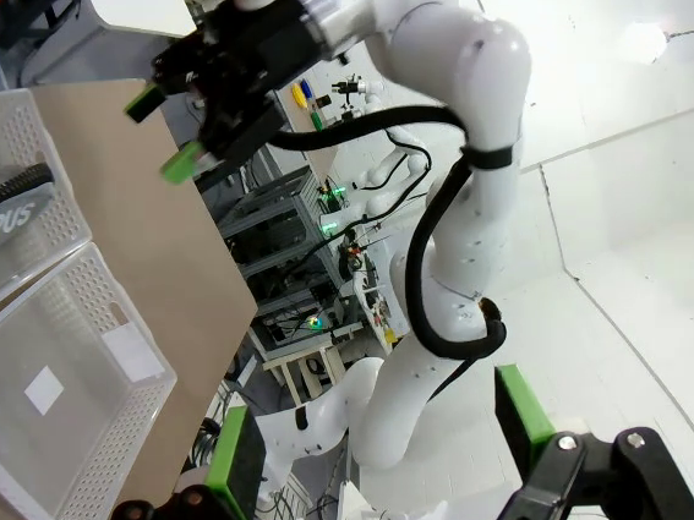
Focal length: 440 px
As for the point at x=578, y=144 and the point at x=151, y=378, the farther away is the point at x=578, y=144.
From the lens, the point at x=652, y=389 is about 241.3 cm away.
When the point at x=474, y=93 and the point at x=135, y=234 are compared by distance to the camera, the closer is the point at x=474, y=93.
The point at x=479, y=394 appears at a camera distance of 330.8 cm.
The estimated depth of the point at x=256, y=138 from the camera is 33.4 cm.
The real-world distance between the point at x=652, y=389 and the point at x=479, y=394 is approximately 136.9 cm.
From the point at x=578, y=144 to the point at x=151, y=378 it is 410.4 cm.
